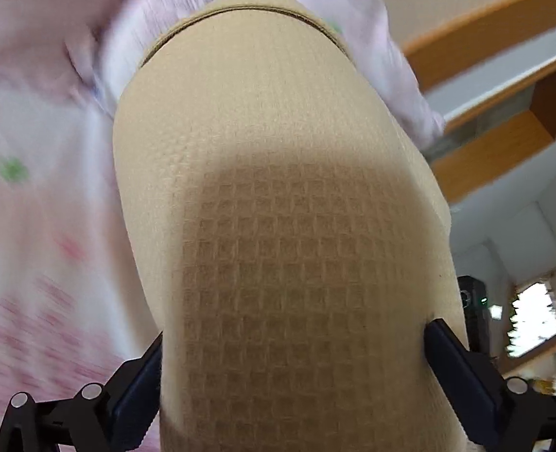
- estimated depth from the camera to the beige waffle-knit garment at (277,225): 8.4 centimetres.
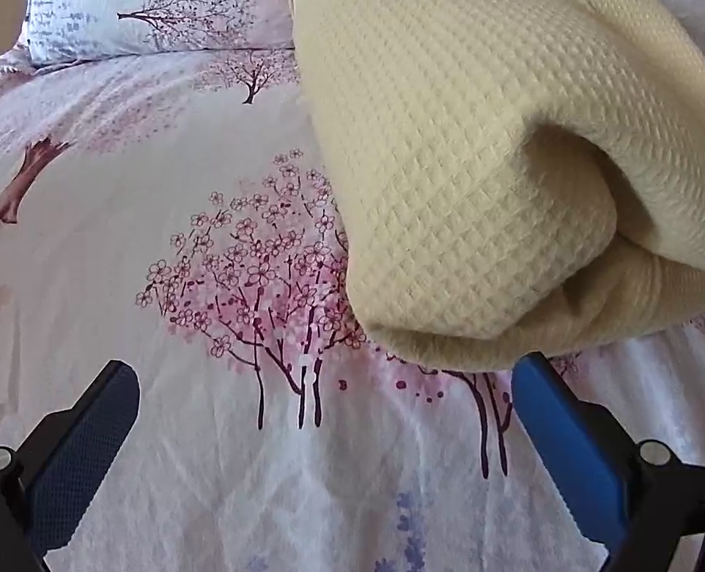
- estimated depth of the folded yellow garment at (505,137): 9.8 centimetres.
